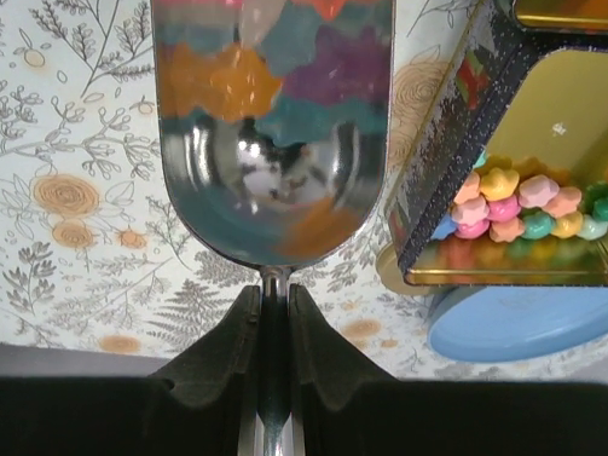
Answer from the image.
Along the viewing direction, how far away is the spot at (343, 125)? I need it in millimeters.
126
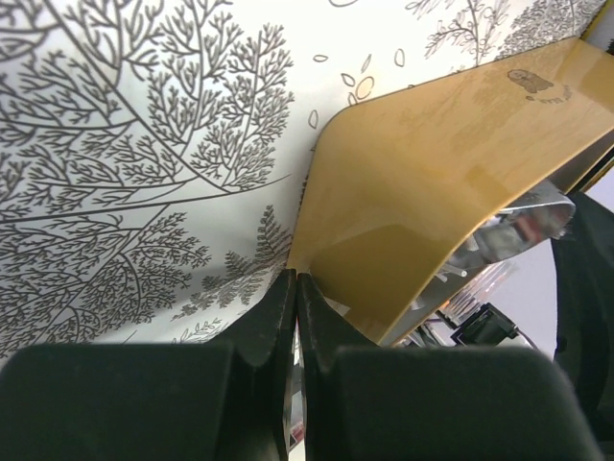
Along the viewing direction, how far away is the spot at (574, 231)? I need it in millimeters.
197
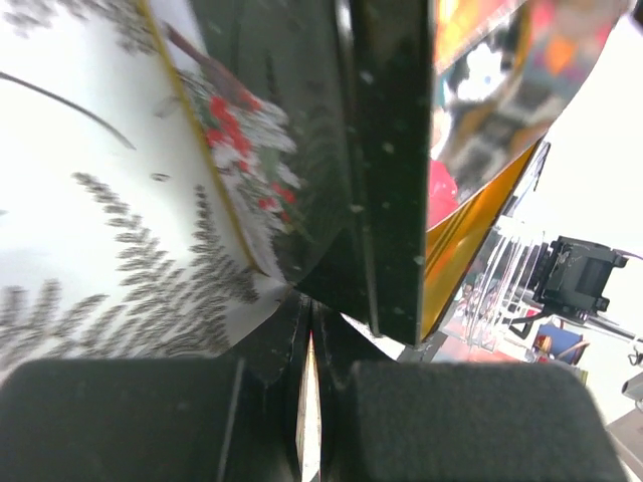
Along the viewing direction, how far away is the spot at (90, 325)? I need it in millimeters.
84
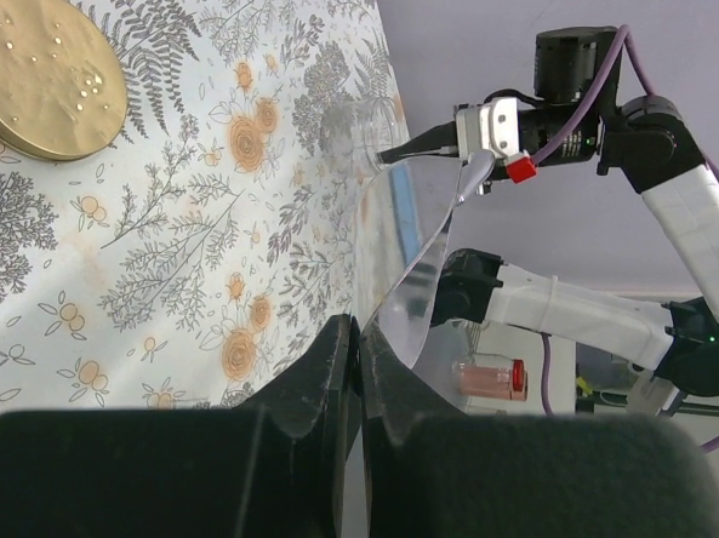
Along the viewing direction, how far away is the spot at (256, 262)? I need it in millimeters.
401
